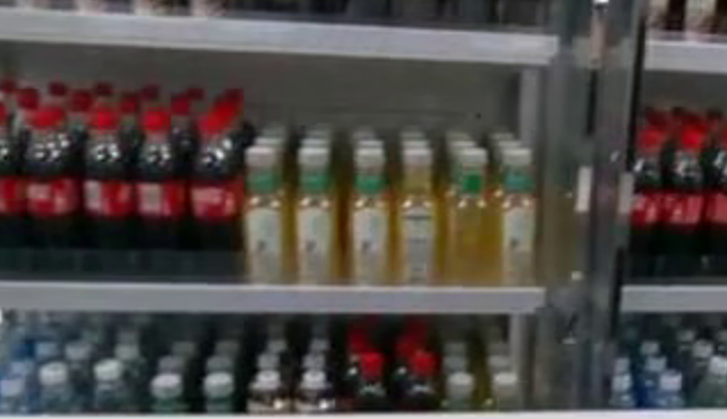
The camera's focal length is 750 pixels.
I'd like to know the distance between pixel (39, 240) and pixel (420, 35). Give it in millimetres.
about 589 mm

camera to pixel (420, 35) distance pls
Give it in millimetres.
about 1019 mm

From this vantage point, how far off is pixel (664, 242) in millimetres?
about 1093 mm

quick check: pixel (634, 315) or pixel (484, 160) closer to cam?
pixel (484, 160)

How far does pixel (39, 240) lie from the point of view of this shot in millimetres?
about 1091 mm

